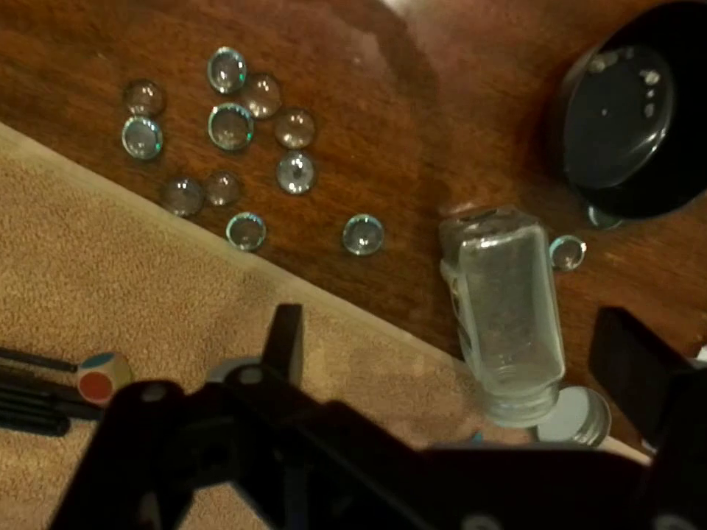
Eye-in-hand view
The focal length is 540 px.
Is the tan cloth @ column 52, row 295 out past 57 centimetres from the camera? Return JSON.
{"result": false}
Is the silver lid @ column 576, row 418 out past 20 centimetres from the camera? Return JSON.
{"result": true}
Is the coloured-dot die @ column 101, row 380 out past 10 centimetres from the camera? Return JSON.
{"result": true}
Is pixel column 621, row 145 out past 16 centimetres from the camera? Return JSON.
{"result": true}
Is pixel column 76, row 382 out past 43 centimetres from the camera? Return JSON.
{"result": false}
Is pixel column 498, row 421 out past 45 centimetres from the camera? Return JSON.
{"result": false}
